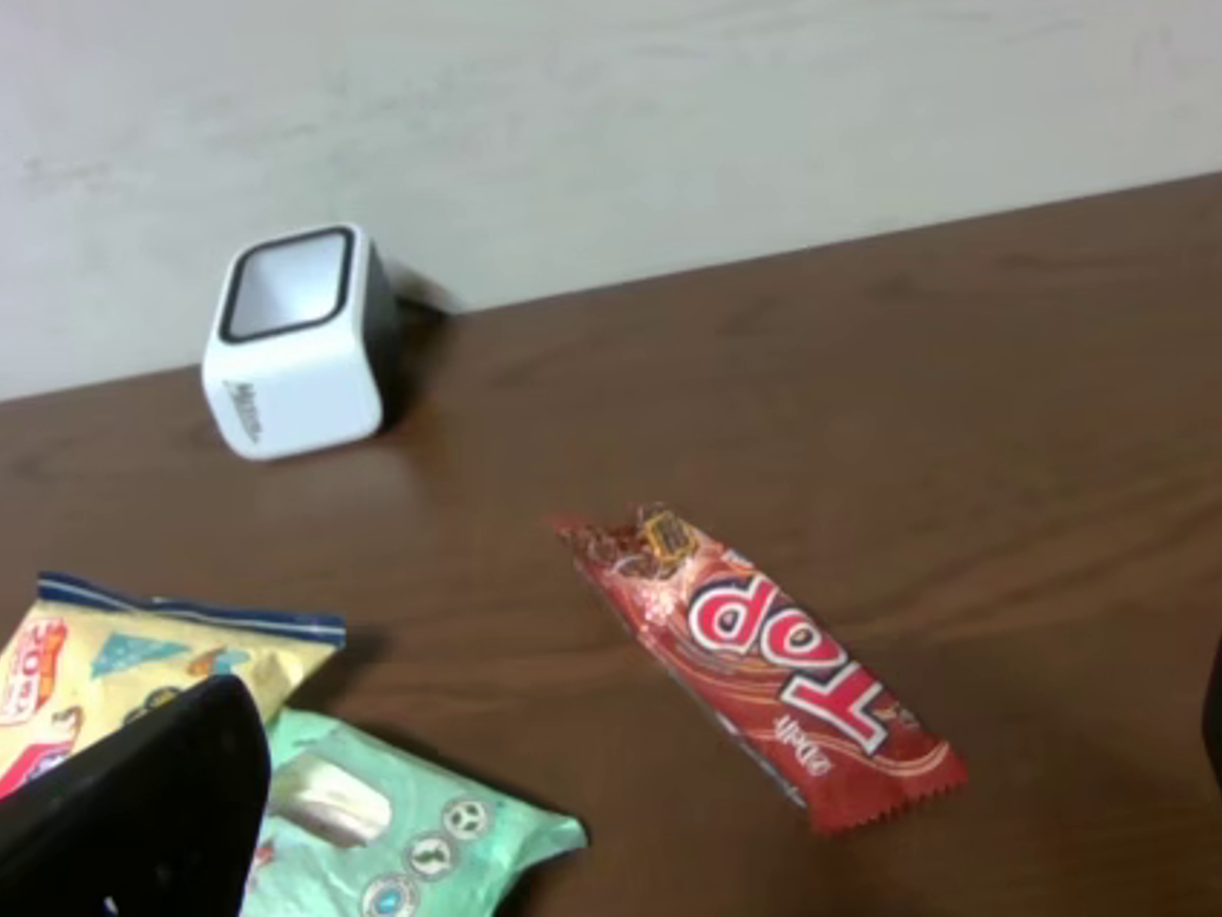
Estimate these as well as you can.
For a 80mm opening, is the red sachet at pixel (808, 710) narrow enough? Yep
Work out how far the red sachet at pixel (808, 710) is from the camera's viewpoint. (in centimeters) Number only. 27.8
